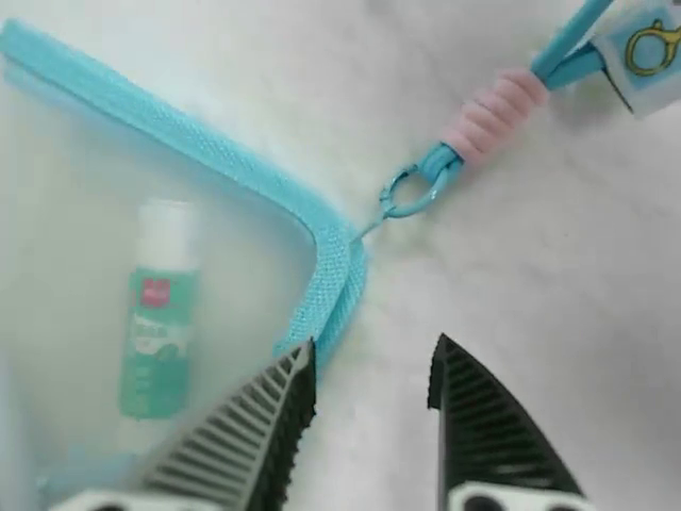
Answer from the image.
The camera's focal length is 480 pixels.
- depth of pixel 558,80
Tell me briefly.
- Pixel 558,80 sits 6.0 inches from the camera.
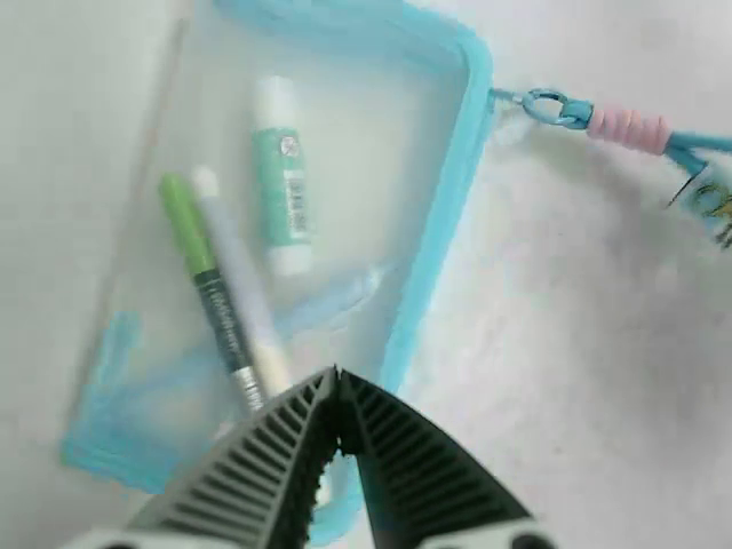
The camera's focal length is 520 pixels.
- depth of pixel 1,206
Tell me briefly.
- Pixel 1,206 sits 9.5 inches from the camera.
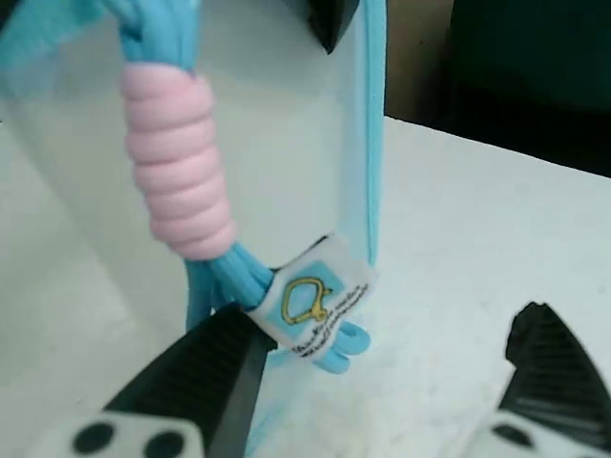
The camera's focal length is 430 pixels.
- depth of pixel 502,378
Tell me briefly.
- Pixel 502,378 sits 9.4 inches from the camera.
